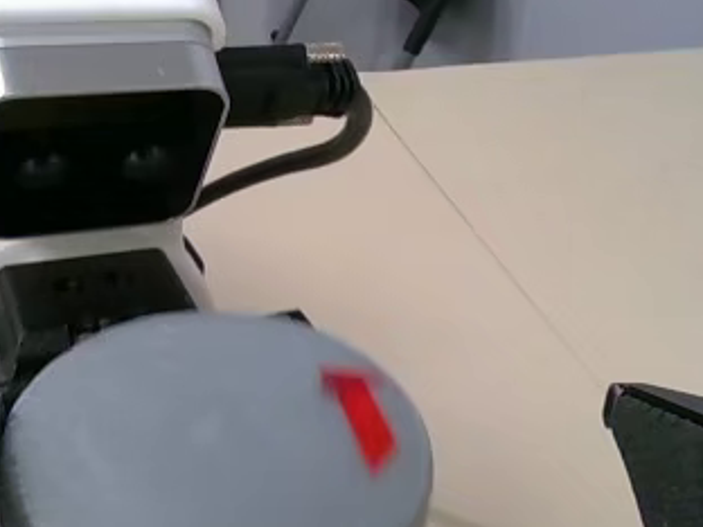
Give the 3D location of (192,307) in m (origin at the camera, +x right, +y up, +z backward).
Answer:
(-0.030, -0.008, -0.163)

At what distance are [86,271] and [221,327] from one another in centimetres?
6.2

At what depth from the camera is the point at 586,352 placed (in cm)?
40.8

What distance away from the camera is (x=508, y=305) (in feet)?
1.43

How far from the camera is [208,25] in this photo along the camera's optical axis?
5.83 inches

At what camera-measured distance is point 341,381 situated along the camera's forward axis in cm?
10.7

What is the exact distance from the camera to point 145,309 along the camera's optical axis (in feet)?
0.52

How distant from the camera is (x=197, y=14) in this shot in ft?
0.48

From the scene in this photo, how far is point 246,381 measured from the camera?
0.10 meters

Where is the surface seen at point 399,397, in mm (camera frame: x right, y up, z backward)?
(6, -16, -107)

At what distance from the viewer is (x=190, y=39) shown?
144mm

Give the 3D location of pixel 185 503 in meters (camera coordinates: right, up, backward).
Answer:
(-0.017, -0.025, -0.089)

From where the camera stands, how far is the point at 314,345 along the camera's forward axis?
0.368ft
